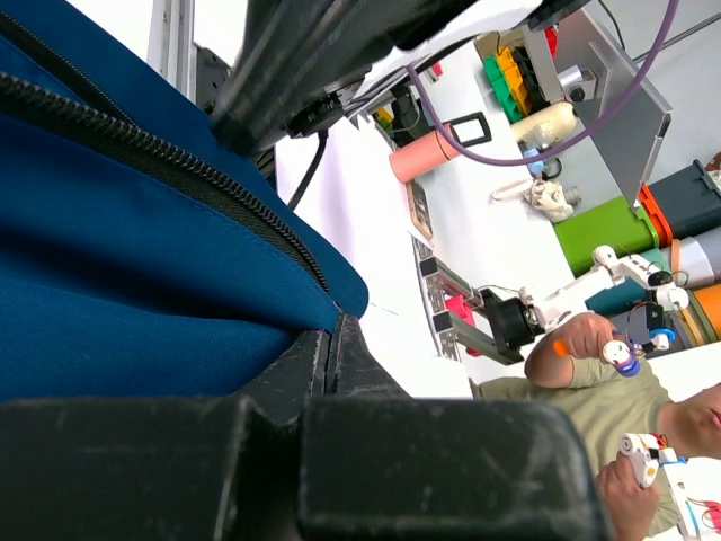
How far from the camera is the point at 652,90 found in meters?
0.61

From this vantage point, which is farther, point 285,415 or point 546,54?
point 546,54

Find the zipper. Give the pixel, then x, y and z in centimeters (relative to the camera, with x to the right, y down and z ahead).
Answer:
(170, 158), at (-4.3, -2.7, 10.4)

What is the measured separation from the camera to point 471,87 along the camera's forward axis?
2314mm

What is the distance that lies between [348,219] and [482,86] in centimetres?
205.7

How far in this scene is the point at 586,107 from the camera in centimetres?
80.2

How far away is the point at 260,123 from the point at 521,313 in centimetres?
97.5

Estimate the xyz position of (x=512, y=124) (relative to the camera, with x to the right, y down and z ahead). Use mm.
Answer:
(812, -763, 2235)

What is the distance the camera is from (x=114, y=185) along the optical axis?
4.06 inches

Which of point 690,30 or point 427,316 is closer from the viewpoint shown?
point 427,316

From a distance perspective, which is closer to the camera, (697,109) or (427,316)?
(427,316)

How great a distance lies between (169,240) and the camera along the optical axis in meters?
0.11

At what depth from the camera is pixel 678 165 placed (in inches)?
80.79

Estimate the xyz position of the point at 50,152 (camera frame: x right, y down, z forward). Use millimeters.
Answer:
(-67, -27, 97)

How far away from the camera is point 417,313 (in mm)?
727

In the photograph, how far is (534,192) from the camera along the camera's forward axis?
2.17 m

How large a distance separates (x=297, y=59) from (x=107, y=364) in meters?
0.08

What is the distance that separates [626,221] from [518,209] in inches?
19.62
